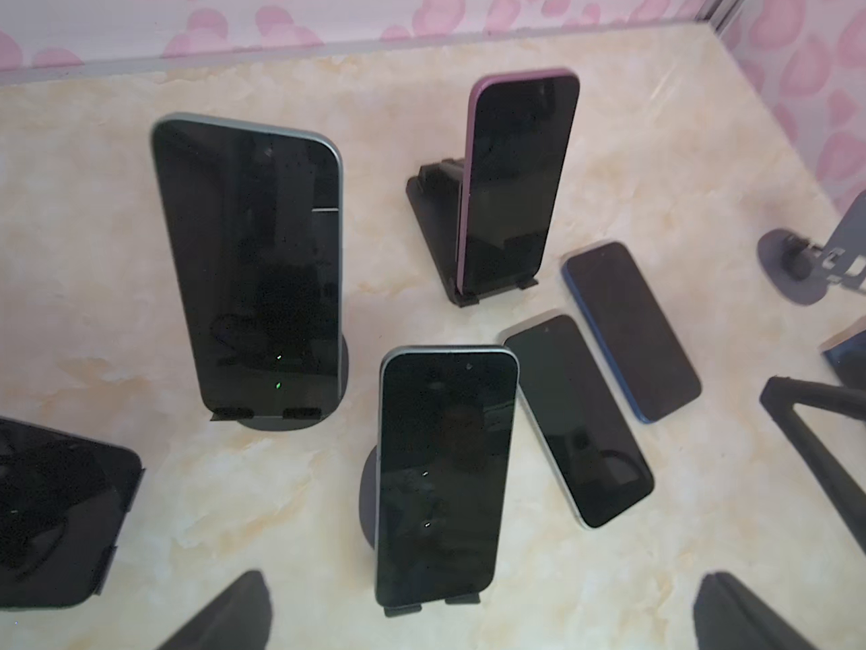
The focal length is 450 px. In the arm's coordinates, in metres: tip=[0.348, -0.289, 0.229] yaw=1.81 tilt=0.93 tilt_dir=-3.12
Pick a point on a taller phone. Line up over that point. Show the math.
Taller phone: at (252, 264)
Going straight down, the gripper lands at: (391, 579)
Error right in the picture ≈ -0.080 m
Error up in the picture ≈ 0.123 m
Picture right, in the arm's axes = (cos(yaw), sin(yaw)) = (cos(1.81), sin(1.81)) = (-0.237, 0.972)
Picture up, in the arm's axes = (-sin(yaw), cos(yaw)) = (-0.972, -0.237)
Move = error right × picture right + error up × picture up = -0.080 × (-0.237, 0.972) + 0.123 × (-0.972, -0.237) = (-0.101, -0.107) m
Target = tip + move = (0.348, -0.289) + (-0.101, -0.107) = (0.247, -0.396) m
Length of the move = √((-0.101)² + (-0.107)²) = 0.147 m
Lined up to begin with (within 0.02 m)? 0.147 ≥ 0.02, so no
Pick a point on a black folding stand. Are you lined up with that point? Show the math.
Black folding stand: at (434, 216)
Going straight down, the gripper lands at: (391, 579)
Error right in the picture ≈ 0.019 m
Error up in the picture ≈ 0.254 m
Picture right, in the arm's axes = (cos(yaw), sin(yaw)) = (cos(1.81), sin(1.81)) = (-0.237, 0.972)
Picture up, in the arm's axes = (-sin(yaw), cos(yaw)) = (-0.972, -0.237)
Move = error right × picture right + error up × picture up = 0.019 × (-0.237, 0.972) + 0.254 × (-0.972, -0.237) = (-0.251, -0.042) m
Target = tip + move = (0.348, -0.289) + (-0.251, -0.042) = (0.097, -0.331) m
Length of the move = √((-0.251)² + (-0.042)²) = 0.254 m
Lined up (within 0.02 m)? 0.254 ≥ 0.02, so no
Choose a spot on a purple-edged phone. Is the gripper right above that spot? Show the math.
Purple-edged phone: at (518, 180)
Going straight down, the gripper lands at: (391, 579)
Error right in the picture ≈ 0.058 m
Error up in the picture ≈ 0.215 m
Picture right, in the arm's axes = (cos(yaw), sin(yaw)) = (cos(1.81), sin(1.81)) = (-0.237, 0.972)
Picture up, in the arm's axes = (-sin(yaw), cos(yaw)) = (-0.972, -0.237)
Move = error right × picture right + error up × picture up = 0.058 × (-0.237, 0.972) + 0.215 × (-0.972, -0.237) = (-0.223, 0.005) m
Target = tip + move = (0.348, -0.289) + (-0.223, 0.005) = (0.125, -0.284) m
Length of the move = √((-0.223)² + 0.005²) = 0.223 m
Lined up (within 0.02 m)? 0.223 ≥ 0.02, so no
